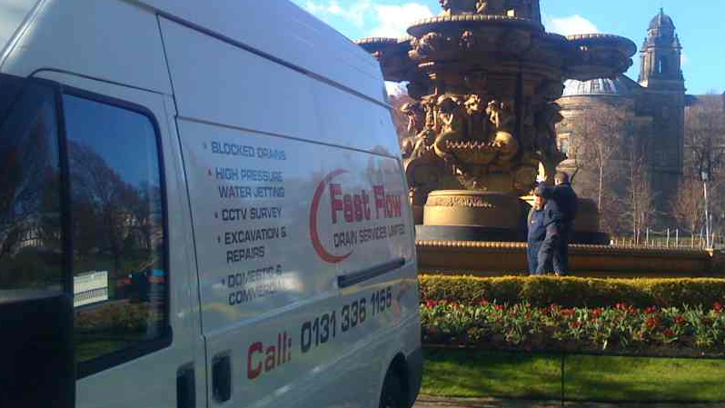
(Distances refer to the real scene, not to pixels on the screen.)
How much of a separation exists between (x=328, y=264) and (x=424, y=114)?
1550 cm

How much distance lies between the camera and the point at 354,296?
206 inches

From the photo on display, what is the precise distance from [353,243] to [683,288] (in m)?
7.31

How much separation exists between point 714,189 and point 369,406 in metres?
70.5

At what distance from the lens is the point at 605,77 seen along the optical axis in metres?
19.5

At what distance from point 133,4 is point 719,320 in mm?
8774

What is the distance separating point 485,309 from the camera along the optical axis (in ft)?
34.2

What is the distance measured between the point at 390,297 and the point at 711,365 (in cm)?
489

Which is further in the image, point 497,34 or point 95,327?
point 497,34

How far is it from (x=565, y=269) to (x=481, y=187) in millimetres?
6511

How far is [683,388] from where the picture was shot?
29.2 ft

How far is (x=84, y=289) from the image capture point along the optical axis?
2769 mm

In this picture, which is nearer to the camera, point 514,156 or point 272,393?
point 272,393

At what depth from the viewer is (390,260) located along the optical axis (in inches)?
245

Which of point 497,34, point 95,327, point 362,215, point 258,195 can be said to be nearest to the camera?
point 95,327

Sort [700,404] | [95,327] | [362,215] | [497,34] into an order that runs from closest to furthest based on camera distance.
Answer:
[95,327] → [362,215] → [700,404] → [497,34]

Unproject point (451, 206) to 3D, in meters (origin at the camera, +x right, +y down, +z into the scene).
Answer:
(1.69, 0.05, 16.95)

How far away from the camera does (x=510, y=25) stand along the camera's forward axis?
17496 millimetres

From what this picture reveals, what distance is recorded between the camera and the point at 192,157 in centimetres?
340

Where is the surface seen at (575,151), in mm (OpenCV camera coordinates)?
(16240, -4016, 68095)

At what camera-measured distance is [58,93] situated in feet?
8.76

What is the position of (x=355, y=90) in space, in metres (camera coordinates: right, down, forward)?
(-0.05, -0.76, 5.96)

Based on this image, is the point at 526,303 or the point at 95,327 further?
the point at 526,303
